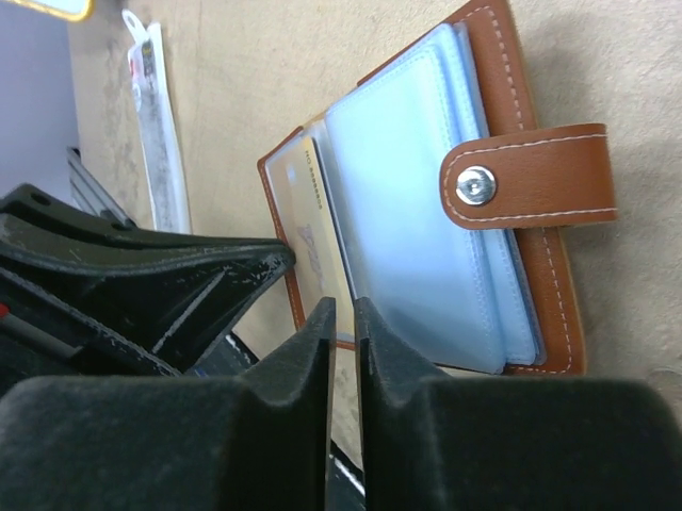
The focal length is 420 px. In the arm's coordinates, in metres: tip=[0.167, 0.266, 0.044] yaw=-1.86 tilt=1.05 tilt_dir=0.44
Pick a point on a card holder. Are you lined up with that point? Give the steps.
Card holder: pixel (538, 167)
Where the gripper would land if lowered straight down: (409, 289)
Offset right in the image: about 0.066 m
Offset up in the image: about 0.047 m
Image right, in the arm's axes = (cos(yaw), sin(yaw)) = (cos(-1.86), sin(-1.86)) = (-0.285, -0.958)
Image up, in the arm's axes = (-sin(yaw), cos(yaw)) = (0.958, -0.285)
Move = offset right * image right + offset up * image up = 0.066 * (-0.285, -0.958) + 0.047 * (0.958, -0.285) = (0.026, -0.077) m
Goal = tip + move = (0.167, 0.266) + (0.026, -0.077) = (0.193, 0.189) m
Distance to move = sqrt(0.026^2 + (-0.077)^2) = 0.081 m
Lined up (within 0.02 m)? 0.081 >= 0.02, so no
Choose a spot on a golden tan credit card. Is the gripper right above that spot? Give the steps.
Golden tan credit card: pixel (294, 175)
Where the gripper would land if lowered straight down: (409, 289)
Offset right in the image: about -0.044 m
Offset up in the image: about 0.046 m
Image right, in the arm's axes = (cos(yaw), sin(yaw)) = (cos(-1.86), sin(-1.86)) = (-0.285, -0.958)
Image up, in the arm's axes = (-sin(yaw), cos(yaw)) = (0.958, -0.285)
Move = offset right * image right + offset up * image up = -0.044 * (-0.285, -0.958) + 0.046 * (0.958, -0.285) = (0.057, 0.029) m
Goal = tip + move = (0.167, 0.266) + (0.057, 0.029) = (0.224, 0.295) m
Distance to move = sqrt(0.057^2 + 0.029^2) = 0.064 m
Lined up (within 0.02 m)? 0.064 >= 0.02, so no
